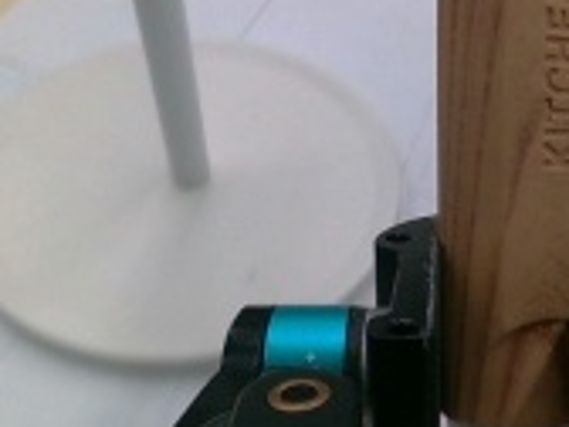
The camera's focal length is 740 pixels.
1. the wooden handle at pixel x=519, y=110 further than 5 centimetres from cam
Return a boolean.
True
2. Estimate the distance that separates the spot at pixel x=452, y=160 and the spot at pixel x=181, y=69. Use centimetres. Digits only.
25.9
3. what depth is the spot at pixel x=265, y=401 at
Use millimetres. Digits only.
63
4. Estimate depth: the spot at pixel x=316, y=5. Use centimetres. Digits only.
49.0
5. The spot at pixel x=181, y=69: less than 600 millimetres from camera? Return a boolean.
True
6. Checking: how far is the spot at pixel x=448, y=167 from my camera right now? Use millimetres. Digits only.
84
